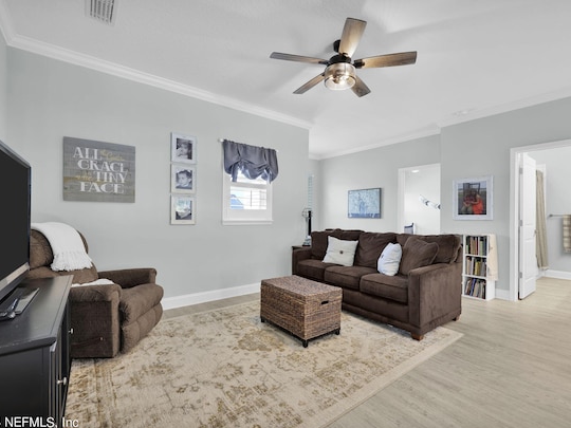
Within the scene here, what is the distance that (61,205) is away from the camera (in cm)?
300

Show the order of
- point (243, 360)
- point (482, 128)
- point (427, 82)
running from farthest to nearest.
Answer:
point (482, 128) → point (427, 82) → point (243, 360)

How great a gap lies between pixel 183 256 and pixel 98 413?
2099 millimetres

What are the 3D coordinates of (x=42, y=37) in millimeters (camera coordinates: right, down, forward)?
(-2199, -1606, 2781)

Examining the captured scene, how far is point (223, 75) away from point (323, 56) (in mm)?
1187

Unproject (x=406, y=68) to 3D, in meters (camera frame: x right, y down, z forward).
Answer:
(1.28, -1.54, 3.01)

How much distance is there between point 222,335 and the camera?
2745mm

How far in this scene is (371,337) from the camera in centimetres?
265

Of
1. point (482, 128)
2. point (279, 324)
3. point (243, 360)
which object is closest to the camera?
point (243, 360)

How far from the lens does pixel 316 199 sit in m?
7.54

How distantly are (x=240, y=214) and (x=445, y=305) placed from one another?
9.29 feet

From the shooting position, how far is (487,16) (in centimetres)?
221

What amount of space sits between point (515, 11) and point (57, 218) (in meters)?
4.38

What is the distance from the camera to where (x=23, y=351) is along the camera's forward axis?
105 cm

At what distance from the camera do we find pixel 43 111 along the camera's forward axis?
2.94 m

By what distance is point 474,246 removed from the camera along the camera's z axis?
4.06 m

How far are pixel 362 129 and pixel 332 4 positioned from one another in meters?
3.25

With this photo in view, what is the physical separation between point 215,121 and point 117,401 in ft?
10.6

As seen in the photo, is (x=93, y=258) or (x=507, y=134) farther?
(x=507, y=134)

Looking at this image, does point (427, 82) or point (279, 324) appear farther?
point (427, 82)

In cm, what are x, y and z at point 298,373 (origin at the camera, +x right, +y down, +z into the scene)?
(10, 115, 207)

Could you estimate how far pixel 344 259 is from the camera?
3769mm

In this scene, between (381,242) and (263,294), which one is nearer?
(263,294)
